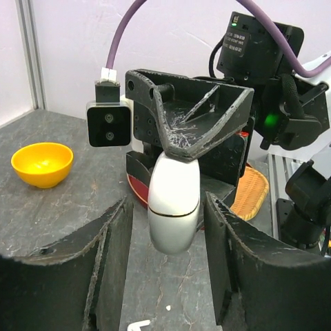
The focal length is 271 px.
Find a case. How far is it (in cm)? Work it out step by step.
Position in the image: (173, 200)
Edges: (170, 254), (176, 160)
Size in pixels = sqrt((176 - 170)^2 + (254 - 160)^2) = 94 px
True size: about 4.2 cm
Depth = focal length * true size / size in pixels = 271 * 4.2 / 94 = 12.1 cm
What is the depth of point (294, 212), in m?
0.477
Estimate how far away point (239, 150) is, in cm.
19.3
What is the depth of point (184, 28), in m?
0.649
